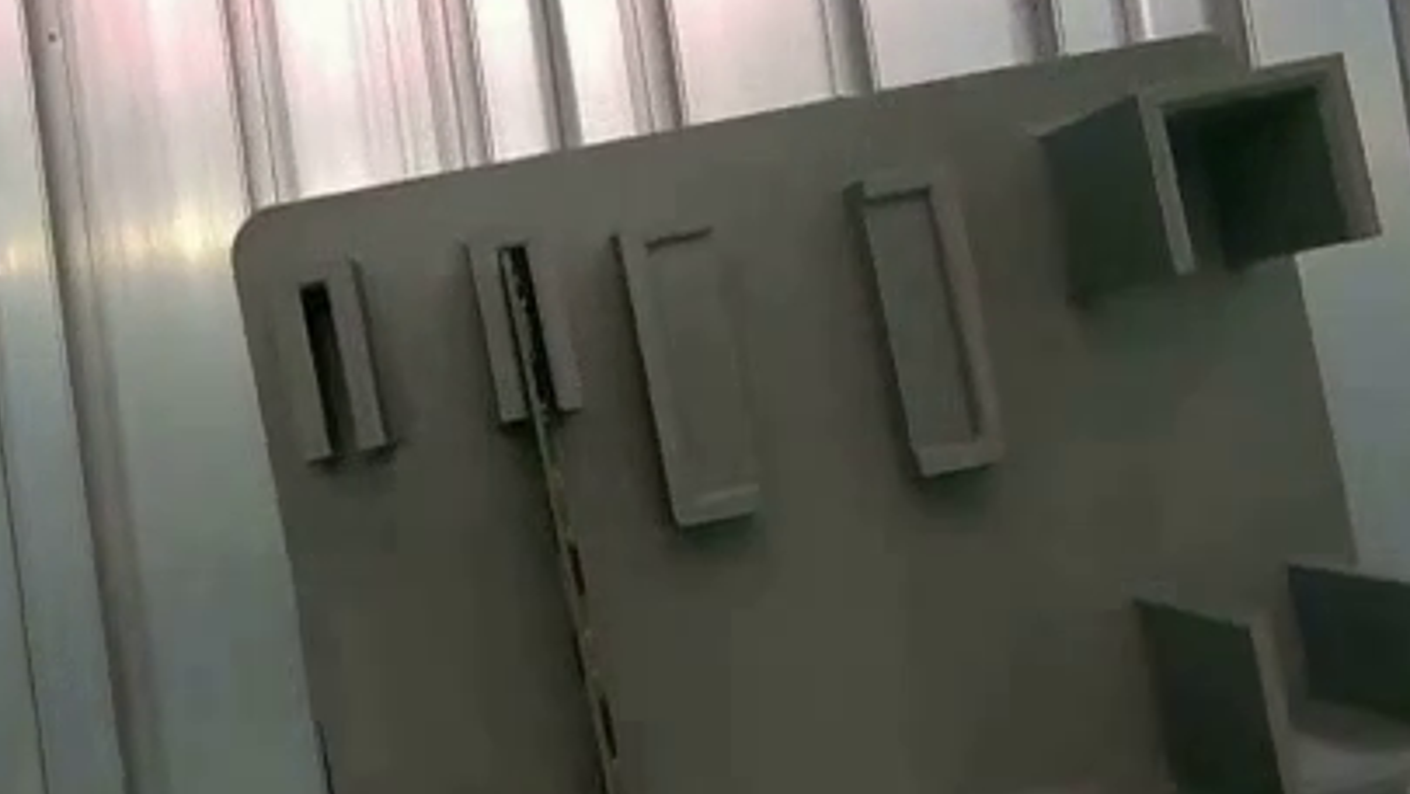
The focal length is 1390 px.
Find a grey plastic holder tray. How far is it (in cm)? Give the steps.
Position in the image: (893, 450)
Opposite edges: (316, 688), (1343, 501)
Span in pixels = sqrt((1343 - 316)^2 + (688 - 501)^2) = 1044 px
True span: about 20.5 cm
Depth = focal length * true span / span in pixels = 1390 * 20.5 / 1044 = 27.3 cm
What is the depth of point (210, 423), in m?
0.273
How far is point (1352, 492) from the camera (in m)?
0.277
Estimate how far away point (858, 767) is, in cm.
26.6
